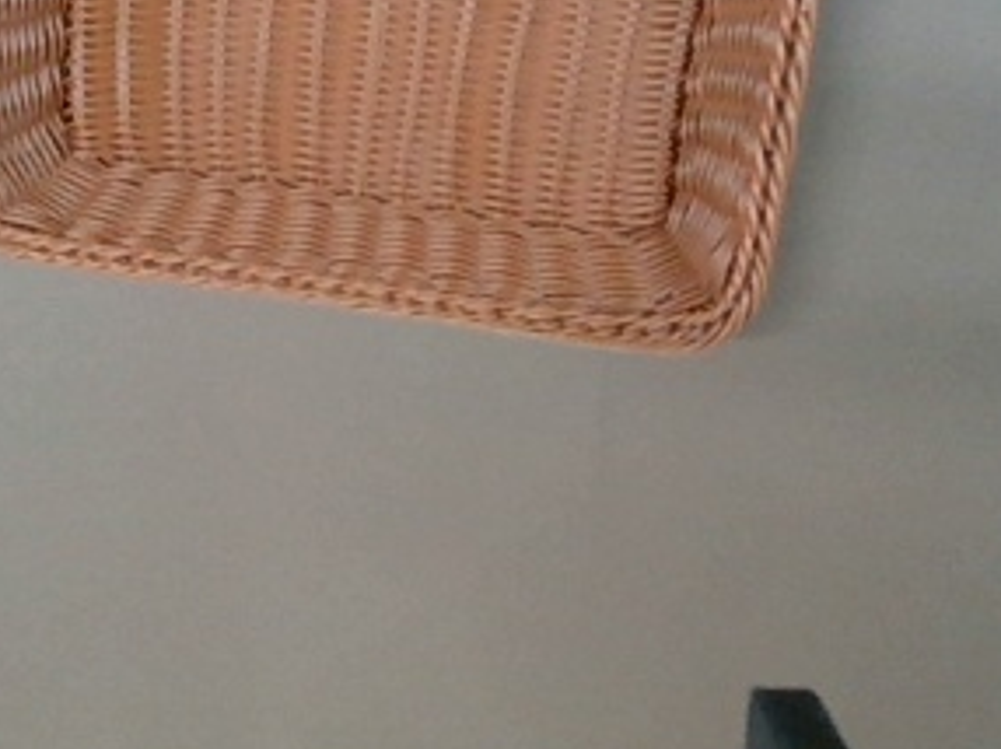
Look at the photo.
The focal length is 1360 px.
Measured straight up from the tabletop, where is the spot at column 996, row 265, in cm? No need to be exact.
It's 0 centimetres up.

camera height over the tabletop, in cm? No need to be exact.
The camera is at 58 centimetres.

